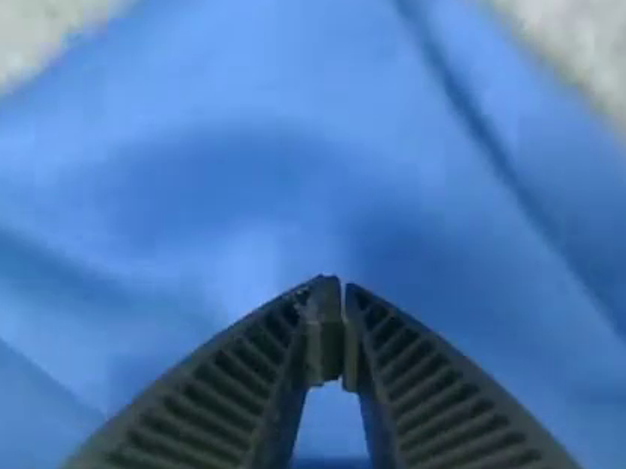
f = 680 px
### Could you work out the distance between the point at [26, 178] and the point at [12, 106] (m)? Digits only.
0.014

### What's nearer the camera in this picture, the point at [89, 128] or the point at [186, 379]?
point at [186, 379]

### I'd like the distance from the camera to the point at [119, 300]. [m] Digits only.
0.152

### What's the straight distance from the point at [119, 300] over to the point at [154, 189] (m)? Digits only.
0.027

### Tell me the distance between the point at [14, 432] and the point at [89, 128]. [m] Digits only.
0.065

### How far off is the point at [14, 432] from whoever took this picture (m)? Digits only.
0.151

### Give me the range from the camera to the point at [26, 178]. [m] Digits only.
0.139

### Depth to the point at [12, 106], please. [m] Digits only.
0.138

